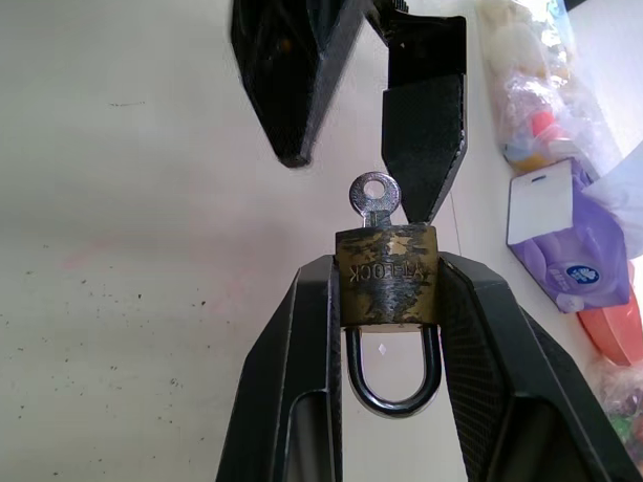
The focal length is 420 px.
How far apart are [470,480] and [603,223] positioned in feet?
1.19

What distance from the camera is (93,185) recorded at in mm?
145

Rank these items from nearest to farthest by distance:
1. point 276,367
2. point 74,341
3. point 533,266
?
point 276,367 → point 74,341 → point 533,266

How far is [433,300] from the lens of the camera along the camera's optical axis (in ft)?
0.29

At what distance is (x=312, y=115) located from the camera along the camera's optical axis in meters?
0.08

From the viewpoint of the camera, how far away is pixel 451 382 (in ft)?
0.26

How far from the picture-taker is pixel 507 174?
422mm

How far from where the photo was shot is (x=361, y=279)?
0.09 metres

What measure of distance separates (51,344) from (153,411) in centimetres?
3.9

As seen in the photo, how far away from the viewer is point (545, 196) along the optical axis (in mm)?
377

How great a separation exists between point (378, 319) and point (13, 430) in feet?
0.34

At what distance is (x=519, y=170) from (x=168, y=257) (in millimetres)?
383

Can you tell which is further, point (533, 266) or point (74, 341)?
point (533, 266)

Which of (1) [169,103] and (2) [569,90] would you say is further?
(2) [569,90]

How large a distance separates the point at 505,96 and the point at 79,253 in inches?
16.74

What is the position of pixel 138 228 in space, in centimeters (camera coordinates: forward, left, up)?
(15.3, 6.8, 0.4)

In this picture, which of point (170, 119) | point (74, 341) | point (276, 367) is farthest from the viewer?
point (170, 119)

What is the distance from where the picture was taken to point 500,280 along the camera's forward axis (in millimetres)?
77

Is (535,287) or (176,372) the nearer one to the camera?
(176,372)

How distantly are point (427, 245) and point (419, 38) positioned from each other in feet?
0.27

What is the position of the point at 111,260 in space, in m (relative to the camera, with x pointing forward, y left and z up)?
(0.143, 0.073, -0.007)

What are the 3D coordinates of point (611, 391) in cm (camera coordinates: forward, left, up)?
(38.7, -27.3, -14.2)

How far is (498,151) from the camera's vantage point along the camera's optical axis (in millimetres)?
425
